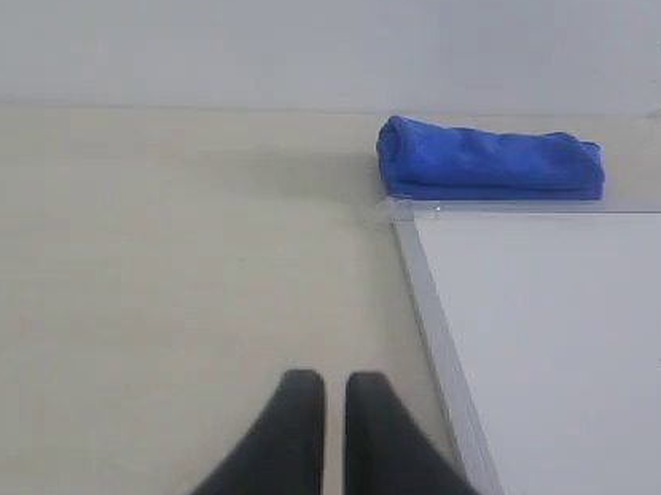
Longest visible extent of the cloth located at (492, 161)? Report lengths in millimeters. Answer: It's about 163 mm long.
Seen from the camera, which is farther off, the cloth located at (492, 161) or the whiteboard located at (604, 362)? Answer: That's the cloth.
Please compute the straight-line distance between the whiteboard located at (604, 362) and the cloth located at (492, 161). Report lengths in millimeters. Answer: Around 185 mm, point to point.
